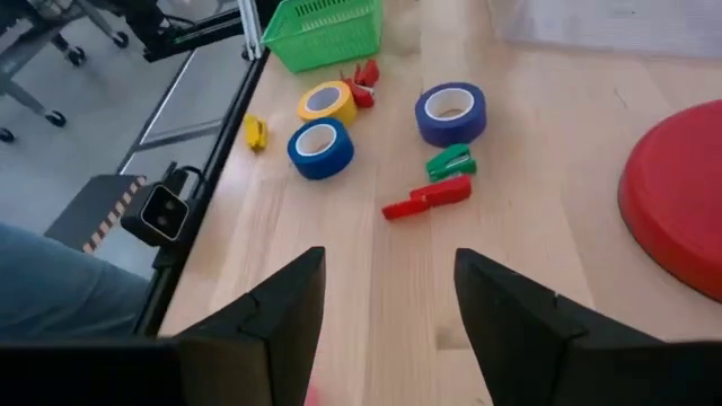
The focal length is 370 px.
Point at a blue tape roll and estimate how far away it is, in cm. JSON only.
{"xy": [457, 99], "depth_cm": 32.4}
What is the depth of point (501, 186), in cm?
28.0
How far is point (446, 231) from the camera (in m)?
0.272
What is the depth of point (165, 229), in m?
0.337
